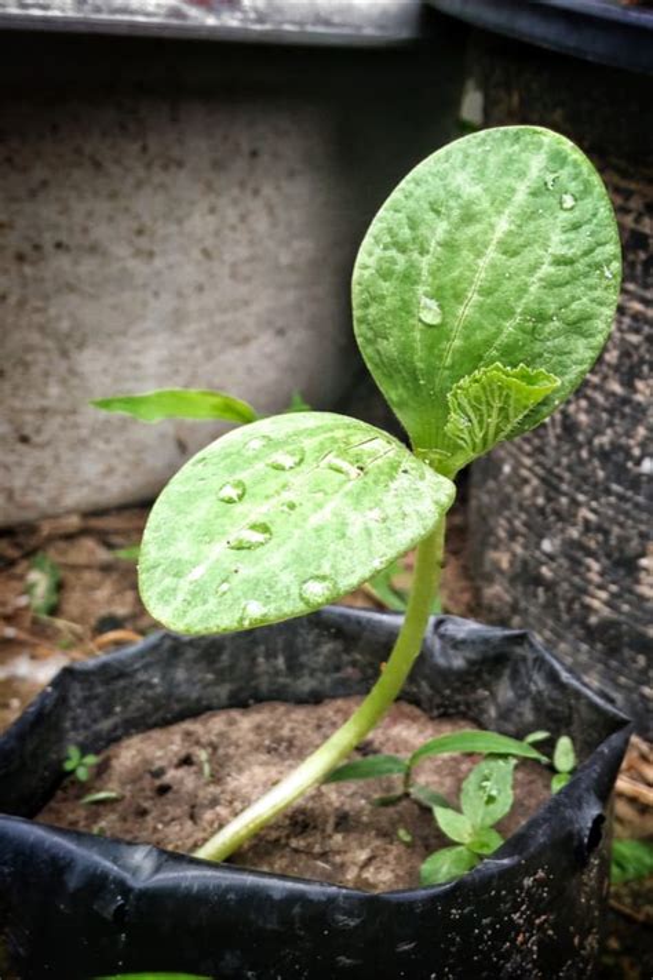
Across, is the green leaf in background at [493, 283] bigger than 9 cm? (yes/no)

no

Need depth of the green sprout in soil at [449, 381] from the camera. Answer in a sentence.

The green sprout in soil at [449, 381] sits about 24.9 cm away.

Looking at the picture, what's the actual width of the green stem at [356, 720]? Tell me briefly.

Maybe 0.4 cm.

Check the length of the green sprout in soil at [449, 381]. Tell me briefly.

Somewhere around 12.1 cm.

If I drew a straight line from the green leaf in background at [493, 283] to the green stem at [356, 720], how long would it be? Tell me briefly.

Estimated: 8.1 cm.

